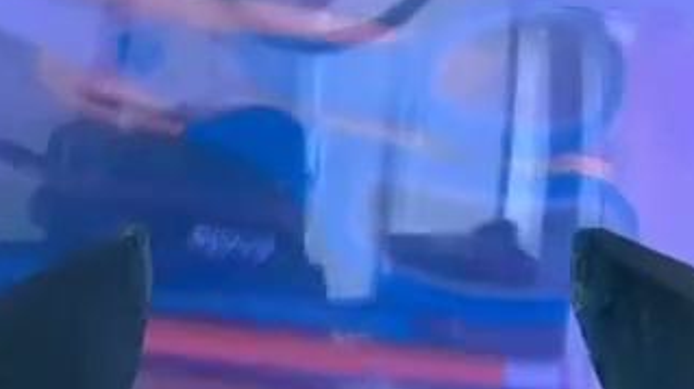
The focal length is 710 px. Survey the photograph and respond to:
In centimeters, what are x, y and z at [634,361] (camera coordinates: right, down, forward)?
(3.6, 2.1, 9.4)

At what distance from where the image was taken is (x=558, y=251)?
0.526ft

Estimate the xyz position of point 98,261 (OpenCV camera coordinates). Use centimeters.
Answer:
(-3.3, 0.9, 9.1)

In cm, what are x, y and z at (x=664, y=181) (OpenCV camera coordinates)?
(7.3, -0.3, 17.0)

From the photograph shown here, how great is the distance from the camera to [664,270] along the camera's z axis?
0.093 meters

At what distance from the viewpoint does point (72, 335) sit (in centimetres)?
8.2

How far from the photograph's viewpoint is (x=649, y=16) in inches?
6.71

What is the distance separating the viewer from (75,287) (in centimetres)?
8.3

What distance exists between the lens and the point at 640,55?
0.169 metres

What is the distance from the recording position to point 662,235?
0.170 m

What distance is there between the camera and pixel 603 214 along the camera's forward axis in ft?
0.538

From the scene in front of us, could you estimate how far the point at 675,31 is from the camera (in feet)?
0.566
